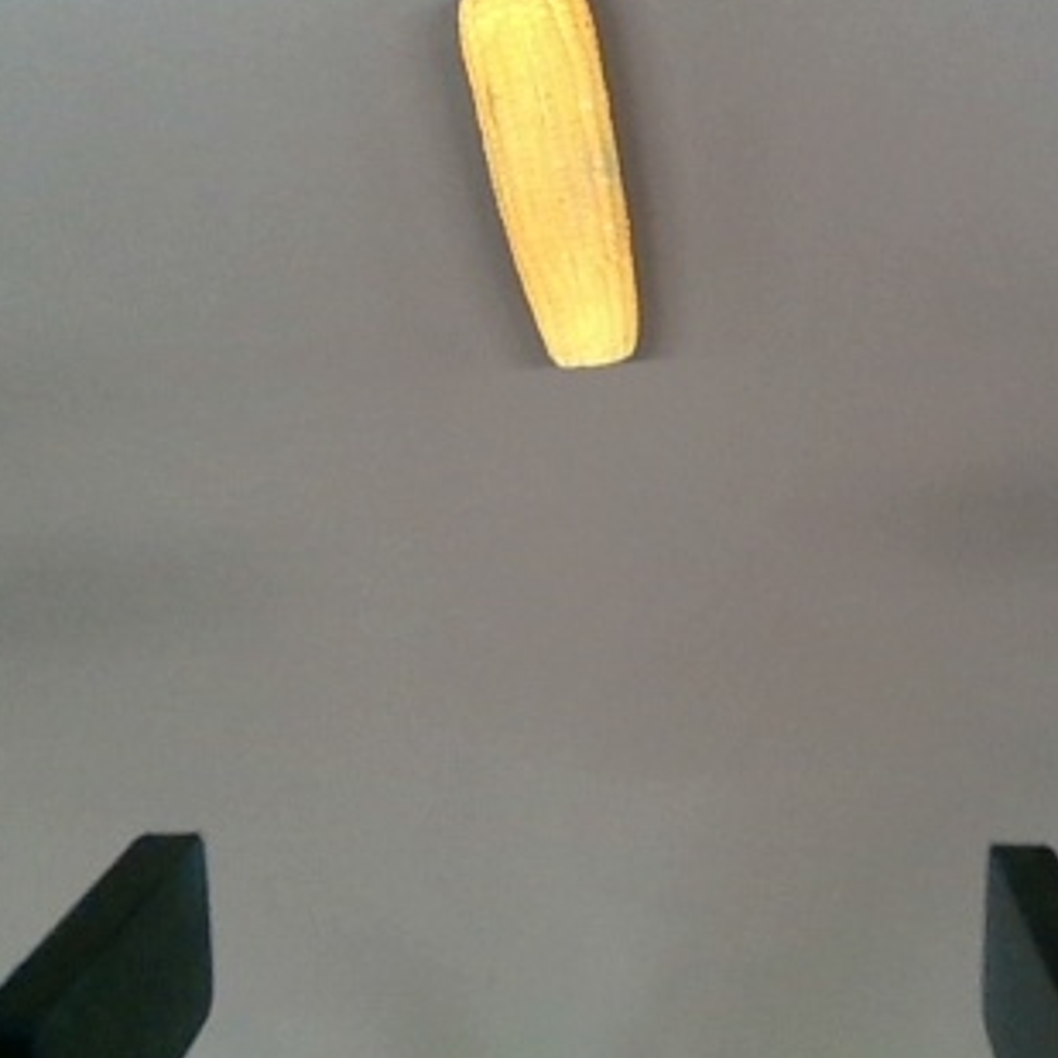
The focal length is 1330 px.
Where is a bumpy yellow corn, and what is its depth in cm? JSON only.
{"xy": [532, 59], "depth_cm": 48.9}
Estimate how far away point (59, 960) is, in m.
0.121
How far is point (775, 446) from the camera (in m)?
0.576
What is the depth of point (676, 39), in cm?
53.0
